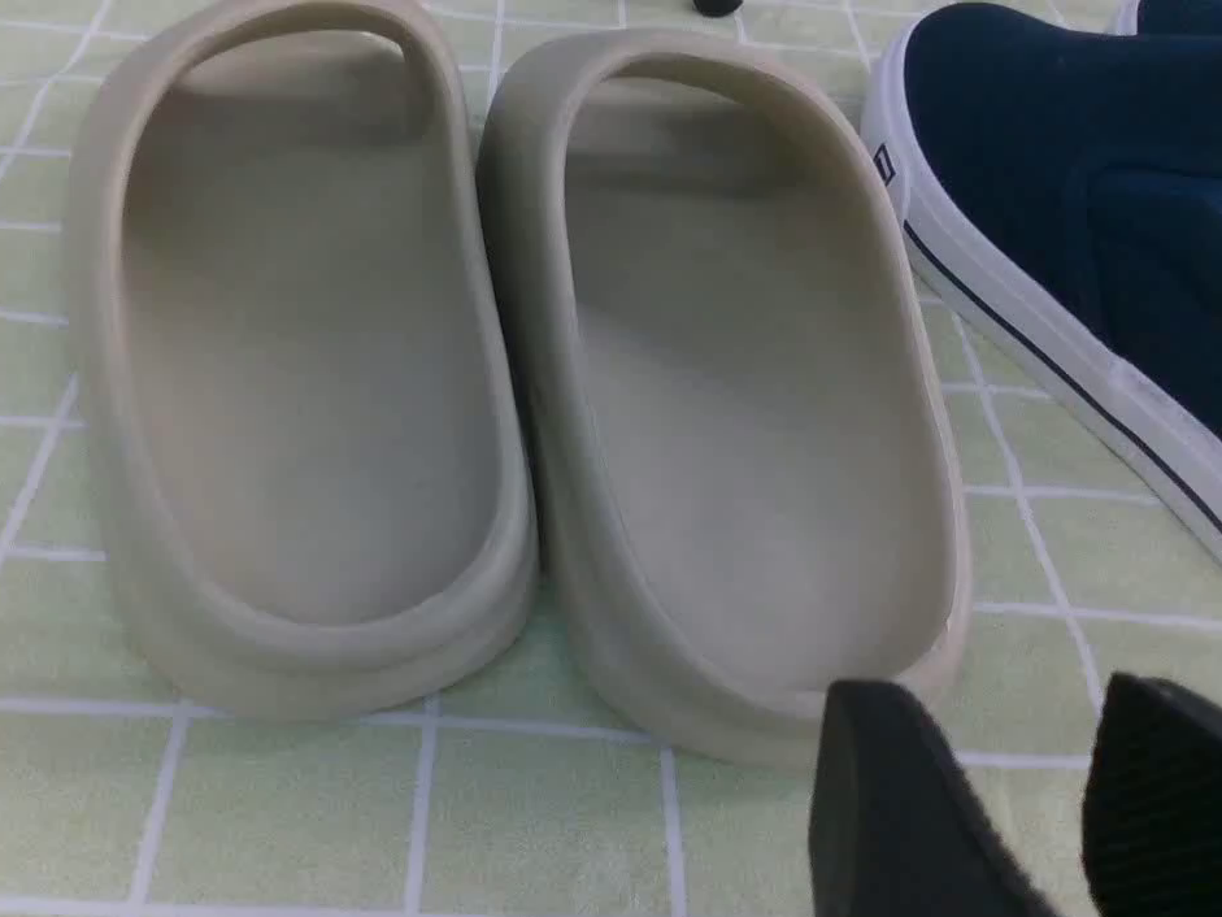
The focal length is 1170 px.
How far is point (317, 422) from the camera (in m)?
0.27
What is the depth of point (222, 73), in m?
0.35
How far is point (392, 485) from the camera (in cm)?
25.8
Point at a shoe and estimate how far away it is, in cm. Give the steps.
Position in the image: (746, 459)
Edge pixels: (530, 431), (929, 356)
Apparent size = √((929 - 530)² + (431 - 356)²) = 406 px
True size ≈ 9.3 cm
Distance = focal length · true size / apparent size = 1170 · 9.3 / 406 = 26.8 cm
